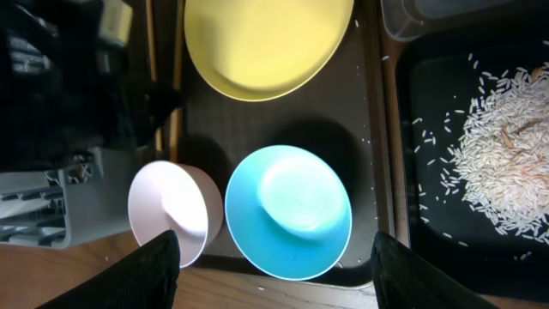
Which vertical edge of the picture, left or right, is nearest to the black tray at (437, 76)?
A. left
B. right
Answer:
B. right
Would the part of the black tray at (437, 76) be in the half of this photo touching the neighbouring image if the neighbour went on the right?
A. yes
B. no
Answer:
A. yes
